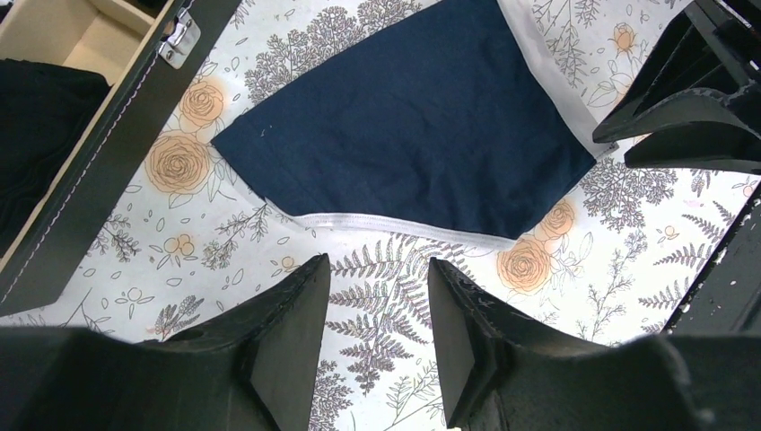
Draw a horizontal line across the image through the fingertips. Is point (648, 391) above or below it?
below

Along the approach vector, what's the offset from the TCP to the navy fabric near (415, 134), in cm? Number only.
12.6

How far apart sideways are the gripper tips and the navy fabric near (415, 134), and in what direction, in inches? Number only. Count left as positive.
-1.0

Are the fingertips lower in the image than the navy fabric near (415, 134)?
yes

